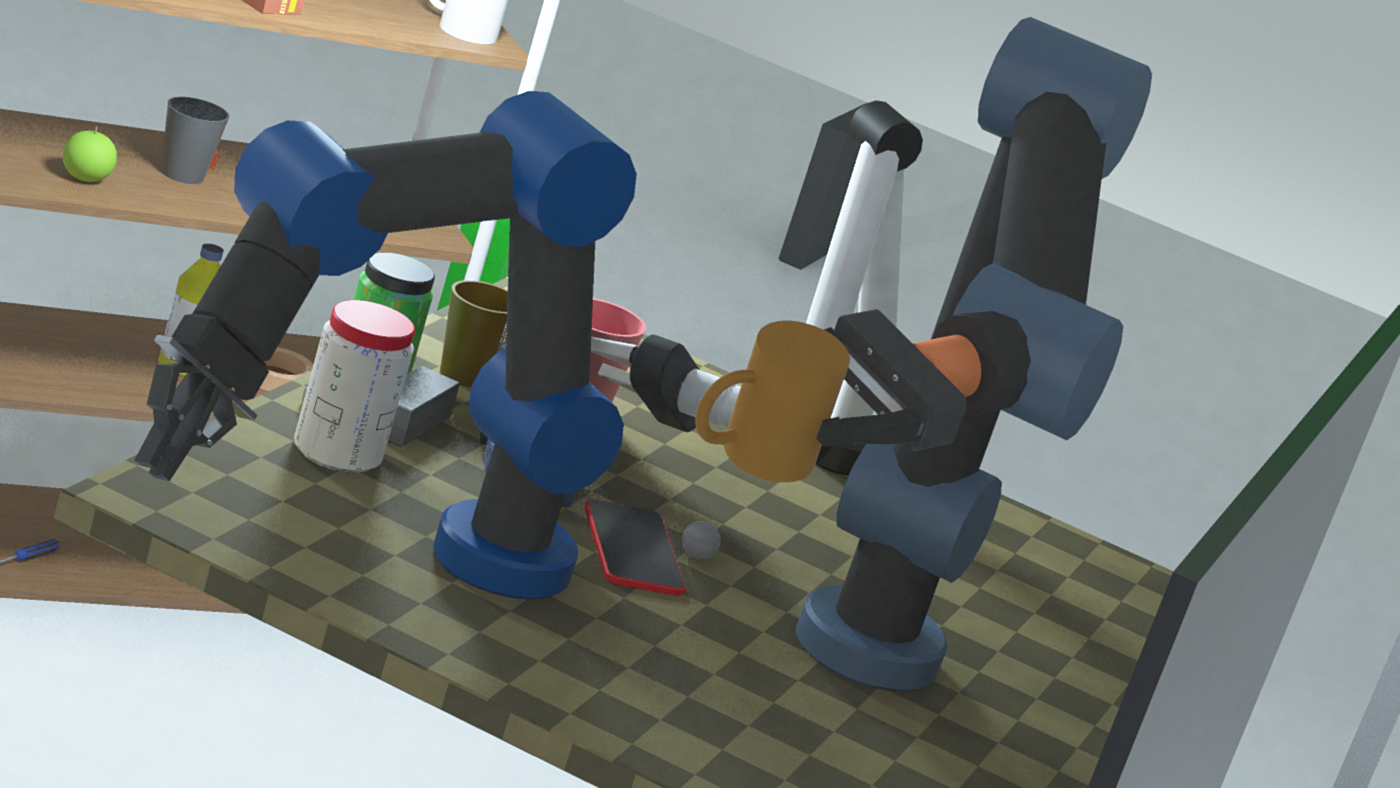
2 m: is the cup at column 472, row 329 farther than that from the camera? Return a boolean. true
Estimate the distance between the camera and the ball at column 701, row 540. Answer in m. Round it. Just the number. 2.9
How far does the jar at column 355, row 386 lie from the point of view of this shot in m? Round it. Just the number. 2.8
